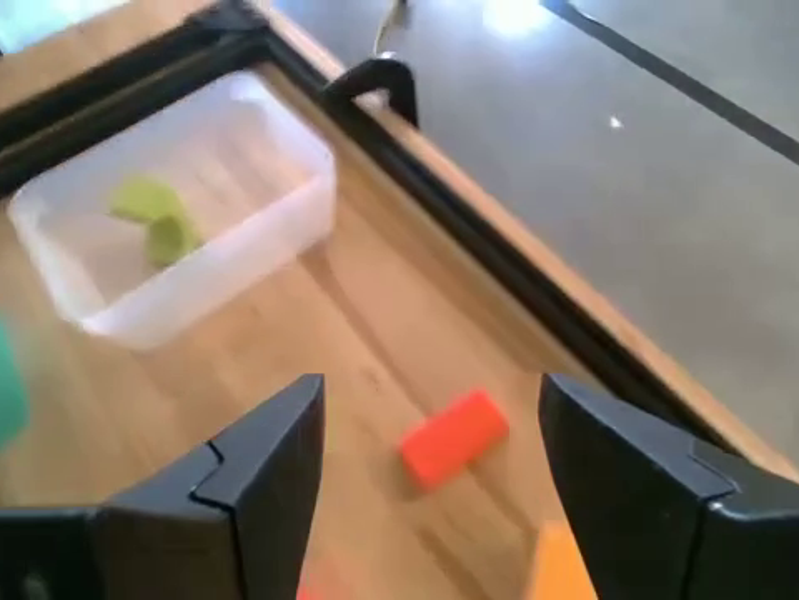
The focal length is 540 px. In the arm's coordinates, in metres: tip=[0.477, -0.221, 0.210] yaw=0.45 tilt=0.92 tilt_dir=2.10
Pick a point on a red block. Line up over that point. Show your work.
Red block: pixel (466, 427)
Going straight down, the gripper lands at: (443, 544)
Offset right in the picture ≈ 0.017 m
Offset up in the picture ≈ 0.060 m
Picture right, in the arm's axes = (cos(yaw), sin(yaw)) = (cos(0.45), sin(0.45)) = (0.900, 0.435)
Picture up, in the arm's axes = (-sin(yaw), cos(yaw)) = (-0.435, 0.900)
Move = offset right × picture right + offset up × picture up = 0.017 × (0.900, 0.435) + 0.060 × (-0.435, 0.900) = (-0.011, 0.061) m
New position = tip + move = (0.477, -0.221) + (-0.011, 0.061) = (0.466, -0.160) m
Distance to move = √((-0.011)² + 0.061²) = 0.062 m
Already lined up (within 0.02 m)? 0.062 ≥ 0.02, so no
